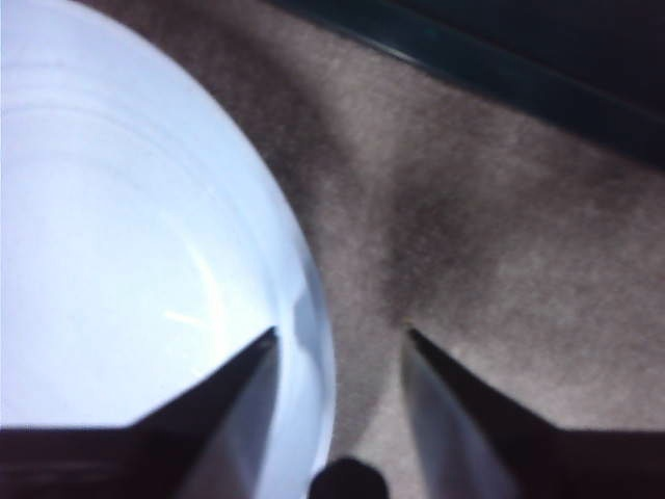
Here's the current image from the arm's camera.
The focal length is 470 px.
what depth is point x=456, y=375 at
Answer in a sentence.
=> The z-distance from the camera to point x=456, y=375 is 10.0 centimetres.
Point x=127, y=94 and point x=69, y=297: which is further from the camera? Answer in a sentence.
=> From the camera's viewpoint, the farther of point x=127, y=94 and point x=69, y=297 is point x=69, y=297.
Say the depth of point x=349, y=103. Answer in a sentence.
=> As far as I can tell, point x=349, y=103 is 12.5 centimetres from the camera.
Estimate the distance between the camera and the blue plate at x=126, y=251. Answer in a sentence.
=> Measured from the camera, the blue plate at x=126, y=251 is 13.6 centimetres away.
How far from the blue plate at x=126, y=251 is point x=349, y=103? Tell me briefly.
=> Straight-line distance, point x=349, y=103 to the blue plate at x=126, y=251: 7.6 centimetres.
